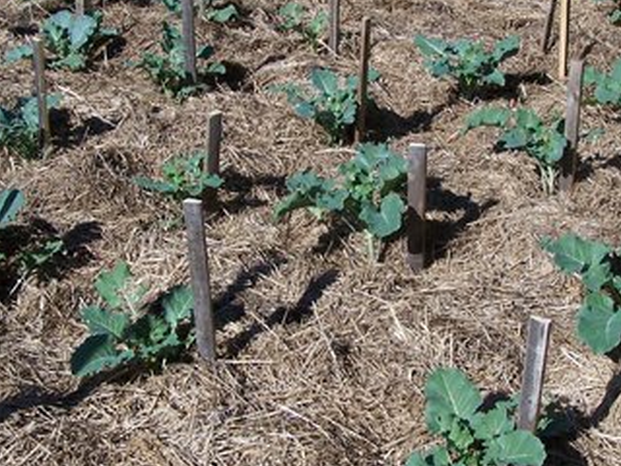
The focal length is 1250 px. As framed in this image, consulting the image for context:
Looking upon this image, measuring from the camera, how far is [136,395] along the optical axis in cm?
389

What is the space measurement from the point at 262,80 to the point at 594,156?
67.1 inches

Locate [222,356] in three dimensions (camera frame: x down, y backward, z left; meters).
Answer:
(0.40, -4.05, 0.28)

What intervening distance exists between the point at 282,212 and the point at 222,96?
1.43 m

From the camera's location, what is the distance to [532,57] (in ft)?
20.4

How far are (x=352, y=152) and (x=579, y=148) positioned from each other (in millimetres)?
974

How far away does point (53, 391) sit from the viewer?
3922 mm

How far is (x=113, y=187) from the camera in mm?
4955

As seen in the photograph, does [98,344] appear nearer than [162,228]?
Yes

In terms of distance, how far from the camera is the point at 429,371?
12.9ft

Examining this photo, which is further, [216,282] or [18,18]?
[18,18]

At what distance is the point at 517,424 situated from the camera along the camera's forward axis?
3.52m

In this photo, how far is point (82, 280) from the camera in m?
4.47

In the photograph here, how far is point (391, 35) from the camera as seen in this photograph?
6504 millimetres

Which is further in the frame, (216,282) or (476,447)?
(216,282)

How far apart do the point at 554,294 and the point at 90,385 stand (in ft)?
5.30

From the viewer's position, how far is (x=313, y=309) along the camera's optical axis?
14.1 feet

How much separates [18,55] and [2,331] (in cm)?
208

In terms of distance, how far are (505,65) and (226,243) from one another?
2.17m

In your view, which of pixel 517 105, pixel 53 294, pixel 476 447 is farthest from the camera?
pixel 517 105

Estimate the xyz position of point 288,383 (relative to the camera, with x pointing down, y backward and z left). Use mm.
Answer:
(472, -3946, 70)

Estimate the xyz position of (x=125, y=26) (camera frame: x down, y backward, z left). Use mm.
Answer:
(-1112, -6717, 997)

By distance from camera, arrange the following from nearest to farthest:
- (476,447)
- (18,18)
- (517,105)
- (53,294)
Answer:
(476,447) → (53,294) → (517,105) → (18,18)
